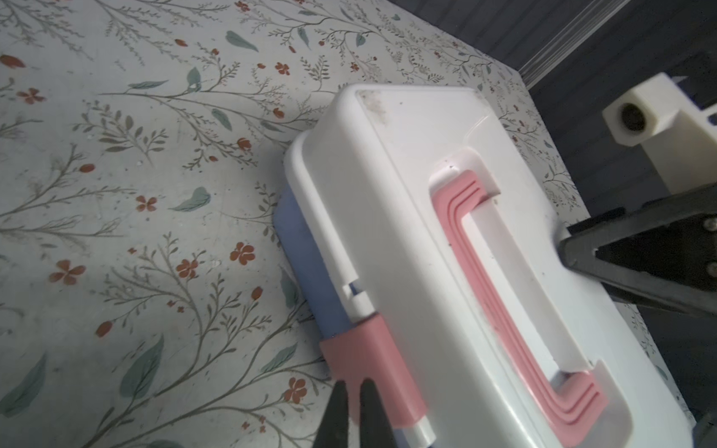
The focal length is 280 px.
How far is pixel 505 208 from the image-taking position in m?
0.159

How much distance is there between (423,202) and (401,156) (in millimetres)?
23

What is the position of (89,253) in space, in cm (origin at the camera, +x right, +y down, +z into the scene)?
(-15.7, 1.7, 16.3)

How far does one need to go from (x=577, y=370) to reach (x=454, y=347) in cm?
8.2

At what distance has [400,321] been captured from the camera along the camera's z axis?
5.09 inches

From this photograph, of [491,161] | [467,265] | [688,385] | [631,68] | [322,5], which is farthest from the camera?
[631,68]

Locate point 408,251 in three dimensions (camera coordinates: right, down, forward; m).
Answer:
(0.021, 0.011, 0.120)

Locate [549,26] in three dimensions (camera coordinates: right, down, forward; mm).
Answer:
(433, -417, 667)

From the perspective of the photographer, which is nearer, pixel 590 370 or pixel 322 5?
pixel 590 370

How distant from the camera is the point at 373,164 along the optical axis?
0.127 m

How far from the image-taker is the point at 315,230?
0.152m

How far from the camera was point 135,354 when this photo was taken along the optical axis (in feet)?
0.509

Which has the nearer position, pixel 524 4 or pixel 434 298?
pixel 434 298

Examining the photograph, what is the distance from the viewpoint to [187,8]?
0.276 metres

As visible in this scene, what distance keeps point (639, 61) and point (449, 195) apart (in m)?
0.735

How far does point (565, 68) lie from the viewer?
2.300 ft

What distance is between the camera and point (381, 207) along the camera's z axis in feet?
0.410

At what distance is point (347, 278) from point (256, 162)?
0.150 meters

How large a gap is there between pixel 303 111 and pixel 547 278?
0.252 metres

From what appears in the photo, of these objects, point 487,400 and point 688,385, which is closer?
point 487,400

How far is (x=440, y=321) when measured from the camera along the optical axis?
115mm

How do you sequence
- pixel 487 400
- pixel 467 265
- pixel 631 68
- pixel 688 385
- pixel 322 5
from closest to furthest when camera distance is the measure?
pixel 487 400 < pixel 467 265 < pixel 322 5 < pixel 688 385 < pixel 631 68
